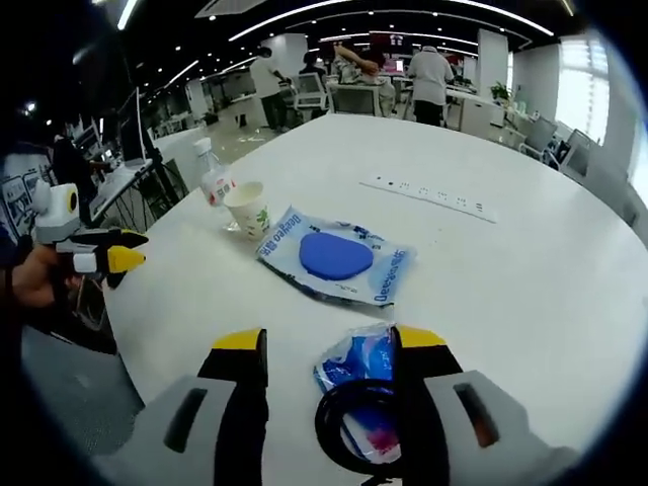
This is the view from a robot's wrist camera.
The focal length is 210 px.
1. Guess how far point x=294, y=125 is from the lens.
324.7 cm
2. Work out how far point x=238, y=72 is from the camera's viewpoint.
406.7 cm
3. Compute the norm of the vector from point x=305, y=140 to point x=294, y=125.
306.3 cm
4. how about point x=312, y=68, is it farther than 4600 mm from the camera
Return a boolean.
false
